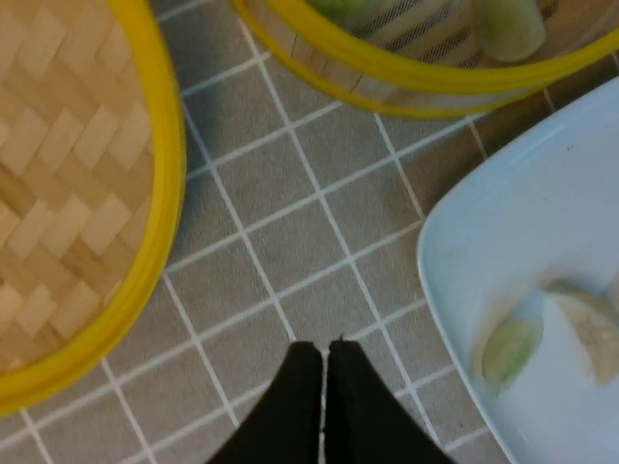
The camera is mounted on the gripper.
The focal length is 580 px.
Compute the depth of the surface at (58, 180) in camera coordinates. roughly 28.4 cm
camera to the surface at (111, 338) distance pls roughly 28.8 cm
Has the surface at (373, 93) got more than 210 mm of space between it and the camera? yes
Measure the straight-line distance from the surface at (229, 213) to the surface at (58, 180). roughly 8.6 cm
